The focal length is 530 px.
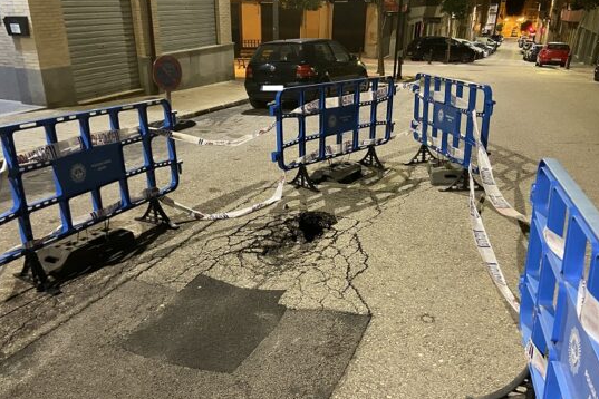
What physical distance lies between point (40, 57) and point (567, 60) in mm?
32007

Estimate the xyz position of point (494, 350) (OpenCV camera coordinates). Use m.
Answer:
(1.39, 1.08, 3.76)

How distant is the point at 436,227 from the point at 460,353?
8.14 ft

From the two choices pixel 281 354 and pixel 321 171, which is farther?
pixel 321 171

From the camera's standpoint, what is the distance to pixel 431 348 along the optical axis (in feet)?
12.4

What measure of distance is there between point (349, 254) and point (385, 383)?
2022 mm

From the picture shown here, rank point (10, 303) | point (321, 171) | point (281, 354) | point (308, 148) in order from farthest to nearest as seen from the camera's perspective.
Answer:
point (308, 148), point (321, 171), point (10, 303), point (281, 354)

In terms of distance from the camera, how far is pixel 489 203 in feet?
22.7

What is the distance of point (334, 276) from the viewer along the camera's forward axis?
4856 mm

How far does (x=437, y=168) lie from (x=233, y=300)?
4.66m

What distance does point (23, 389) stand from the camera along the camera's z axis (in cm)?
340

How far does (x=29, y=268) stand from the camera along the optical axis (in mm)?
4933

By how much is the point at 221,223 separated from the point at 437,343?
311 centimetres

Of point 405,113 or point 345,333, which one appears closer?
point 345,333

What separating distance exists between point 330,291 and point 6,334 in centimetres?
261

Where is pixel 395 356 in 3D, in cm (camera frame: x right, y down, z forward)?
(67, 110, 370)

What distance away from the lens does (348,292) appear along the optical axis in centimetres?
458

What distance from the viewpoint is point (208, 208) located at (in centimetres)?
665

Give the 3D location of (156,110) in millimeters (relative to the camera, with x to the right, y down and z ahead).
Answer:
(-3735, -2318, 13798)

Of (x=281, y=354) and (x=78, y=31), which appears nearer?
(x=281, y=354)

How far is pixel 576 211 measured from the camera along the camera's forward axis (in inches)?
86.7

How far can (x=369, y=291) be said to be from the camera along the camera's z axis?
15.1 feet

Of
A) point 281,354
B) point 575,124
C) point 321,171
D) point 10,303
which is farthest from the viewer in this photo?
point 575,124
